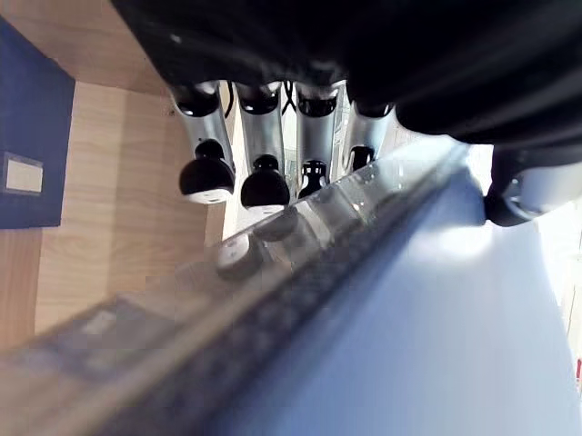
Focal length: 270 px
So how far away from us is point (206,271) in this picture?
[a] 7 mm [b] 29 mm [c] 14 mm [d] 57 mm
[d]

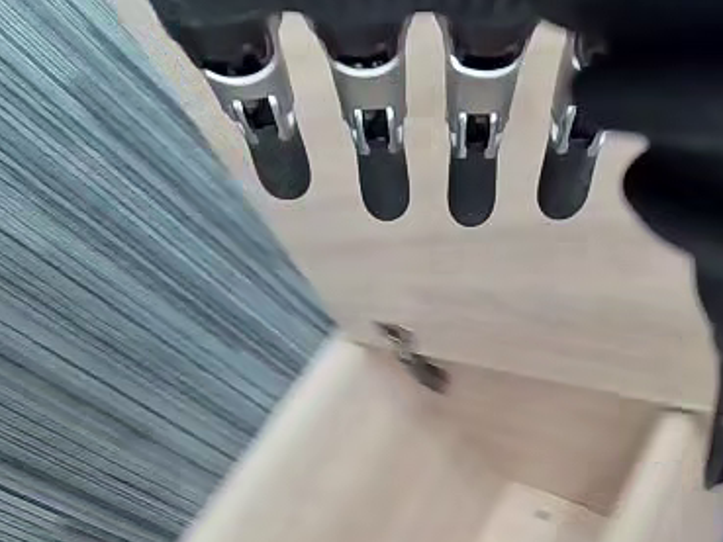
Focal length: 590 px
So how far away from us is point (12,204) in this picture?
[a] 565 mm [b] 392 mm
[a]

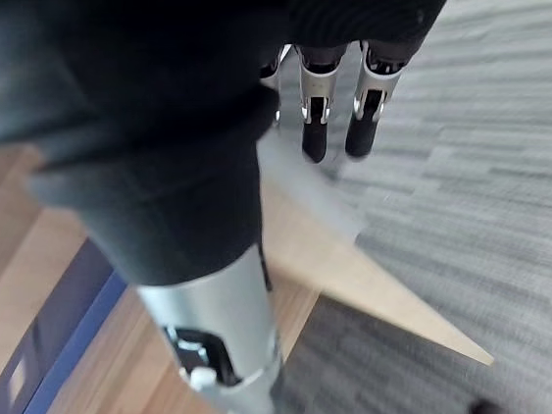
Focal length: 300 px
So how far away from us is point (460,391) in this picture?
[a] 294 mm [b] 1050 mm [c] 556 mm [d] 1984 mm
[c]

